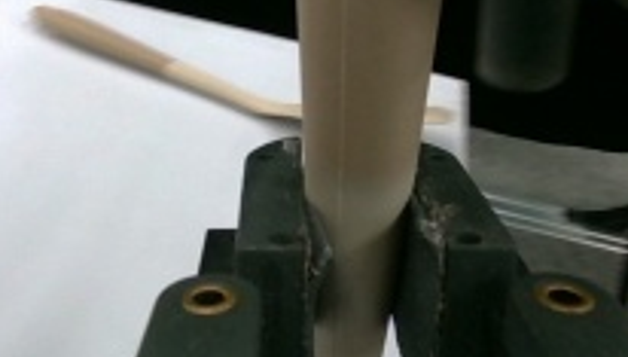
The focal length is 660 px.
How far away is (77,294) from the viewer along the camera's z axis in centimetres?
32.3

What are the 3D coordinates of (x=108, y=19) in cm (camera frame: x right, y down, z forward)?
(-15.7, -12.1, 49.5)

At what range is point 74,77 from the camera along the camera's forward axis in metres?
0.442

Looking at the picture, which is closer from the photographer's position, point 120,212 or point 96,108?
point 120,212

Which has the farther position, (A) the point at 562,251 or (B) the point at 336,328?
(A) the point at 562,251

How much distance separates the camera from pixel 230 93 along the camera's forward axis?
1.459 feet

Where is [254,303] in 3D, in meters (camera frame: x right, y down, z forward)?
(-0.006, 0.013, 0.069)

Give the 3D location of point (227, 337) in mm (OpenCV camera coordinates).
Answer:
(-8, 15, 64)

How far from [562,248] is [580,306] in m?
1.331

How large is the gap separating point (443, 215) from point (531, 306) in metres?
0.019

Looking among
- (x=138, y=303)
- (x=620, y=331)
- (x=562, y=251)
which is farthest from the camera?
(x=562, y=251)

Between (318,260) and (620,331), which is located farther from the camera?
(318,260)

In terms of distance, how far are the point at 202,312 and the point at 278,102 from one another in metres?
0.381

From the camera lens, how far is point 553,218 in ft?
4.470

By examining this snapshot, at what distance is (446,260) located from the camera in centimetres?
7.6

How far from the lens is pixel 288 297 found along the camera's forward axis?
7.8 cm

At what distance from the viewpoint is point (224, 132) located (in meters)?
0.425

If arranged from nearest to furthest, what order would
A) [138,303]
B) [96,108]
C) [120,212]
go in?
[138,303]
[120,212]
[96,108]

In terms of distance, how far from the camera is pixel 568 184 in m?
1.434

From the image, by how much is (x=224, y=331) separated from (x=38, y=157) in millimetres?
354

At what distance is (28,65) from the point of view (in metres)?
0.442

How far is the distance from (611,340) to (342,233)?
3.5 centimetres

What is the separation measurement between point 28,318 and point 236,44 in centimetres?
26.4
